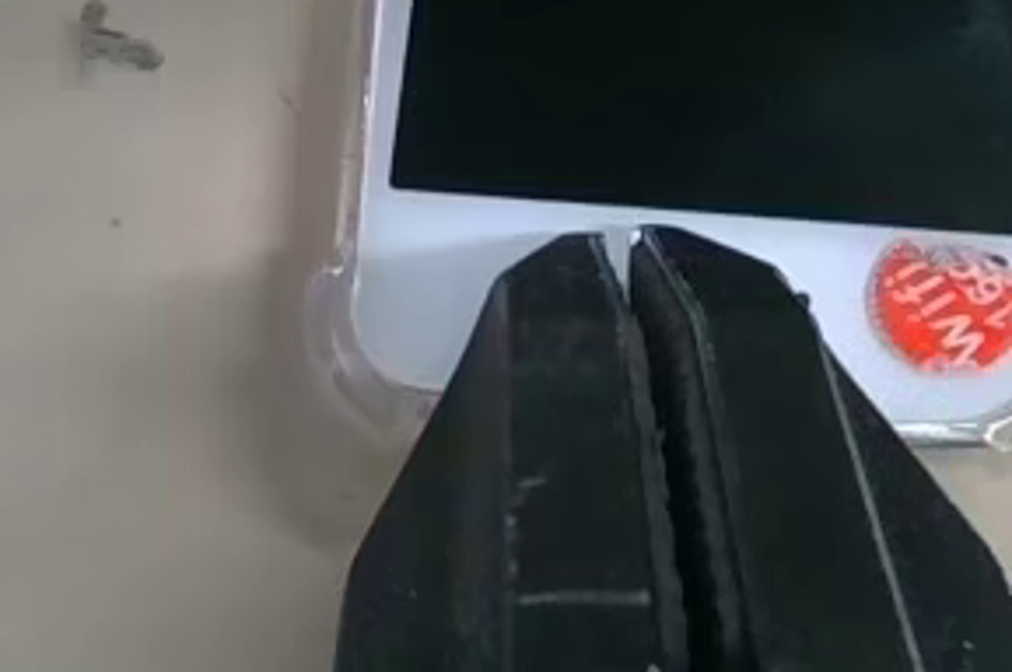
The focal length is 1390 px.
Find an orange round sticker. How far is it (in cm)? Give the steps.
Location: (950, 309)
Edges: (939, 374), (954, 249)
Apparent size = sqrt((954 - 939)^2 + (374 - 249)^2) = 126 px
True size: about 1.0 cm
Depth = focal length * true size / apparent size = 1390 * 1.0 / 126 = 11.0 cm
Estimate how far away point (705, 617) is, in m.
0.06
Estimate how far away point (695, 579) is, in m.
0.07
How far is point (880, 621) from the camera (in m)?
0.06
